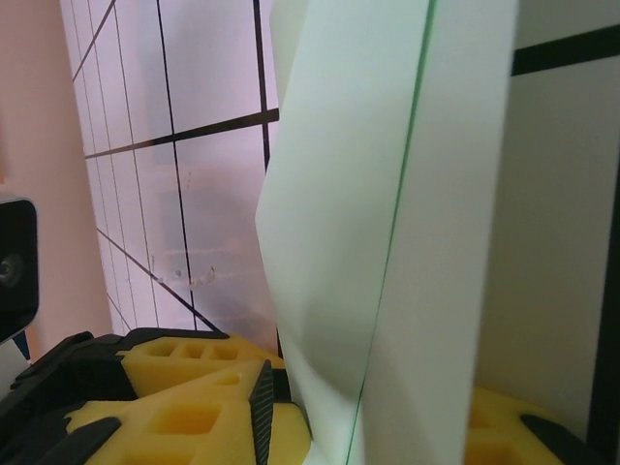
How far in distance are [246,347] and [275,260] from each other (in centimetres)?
5.3

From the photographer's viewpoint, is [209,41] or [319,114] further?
[209,41]

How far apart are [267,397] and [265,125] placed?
0.277 feet

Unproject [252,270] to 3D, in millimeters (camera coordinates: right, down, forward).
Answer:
(-23, 14, 154)

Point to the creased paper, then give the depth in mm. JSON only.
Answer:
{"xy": [387, 194], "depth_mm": 73}

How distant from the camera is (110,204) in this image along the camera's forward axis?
0.414 metres

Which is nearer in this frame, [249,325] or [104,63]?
[249,325]

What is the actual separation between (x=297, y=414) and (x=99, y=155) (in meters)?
0.416

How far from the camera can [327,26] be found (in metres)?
0.083

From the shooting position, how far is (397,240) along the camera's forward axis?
7.2cm

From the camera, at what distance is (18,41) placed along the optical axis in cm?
51.4

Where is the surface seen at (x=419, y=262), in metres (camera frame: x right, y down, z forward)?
(0.020, 0.005, 0.069)

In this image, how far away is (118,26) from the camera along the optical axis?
0.874ft

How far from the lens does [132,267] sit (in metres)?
0.371

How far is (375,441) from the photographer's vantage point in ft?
0.257

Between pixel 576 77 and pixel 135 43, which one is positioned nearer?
pixel 576 77

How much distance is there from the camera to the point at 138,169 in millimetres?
287

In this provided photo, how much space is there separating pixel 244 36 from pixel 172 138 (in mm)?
95
